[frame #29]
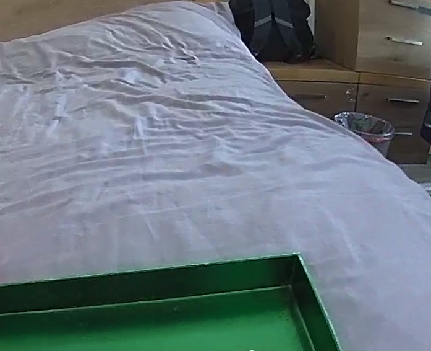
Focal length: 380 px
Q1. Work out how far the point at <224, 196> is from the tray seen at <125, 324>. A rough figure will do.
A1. 18 cm

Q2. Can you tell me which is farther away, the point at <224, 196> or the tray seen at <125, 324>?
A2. the point at <224, 196>

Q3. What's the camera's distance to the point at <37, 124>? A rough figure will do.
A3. 64 cm

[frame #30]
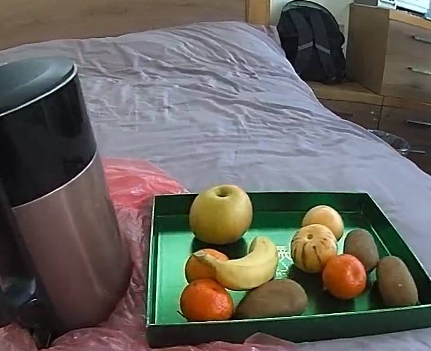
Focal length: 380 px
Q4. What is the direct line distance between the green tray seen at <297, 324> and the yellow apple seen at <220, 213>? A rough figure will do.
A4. 16 cm

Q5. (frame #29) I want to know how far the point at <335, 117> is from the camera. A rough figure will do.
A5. 148 cm

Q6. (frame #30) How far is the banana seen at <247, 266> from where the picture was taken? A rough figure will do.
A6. 33 cm

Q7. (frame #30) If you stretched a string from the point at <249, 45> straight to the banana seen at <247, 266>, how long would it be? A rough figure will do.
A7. 130 cm

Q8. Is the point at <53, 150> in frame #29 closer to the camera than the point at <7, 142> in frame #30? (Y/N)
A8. N

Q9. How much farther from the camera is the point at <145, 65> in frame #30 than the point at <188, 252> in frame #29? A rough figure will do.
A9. 99 cm

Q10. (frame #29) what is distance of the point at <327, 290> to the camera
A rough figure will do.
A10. 27 cm

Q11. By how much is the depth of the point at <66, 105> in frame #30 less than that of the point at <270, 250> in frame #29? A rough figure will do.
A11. 5 cm

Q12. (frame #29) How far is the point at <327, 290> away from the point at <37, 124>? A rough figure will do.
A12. 58 cm

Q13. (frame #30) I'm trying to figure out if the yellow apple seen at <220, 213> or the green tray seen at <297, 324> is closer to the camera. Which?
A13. the green tray

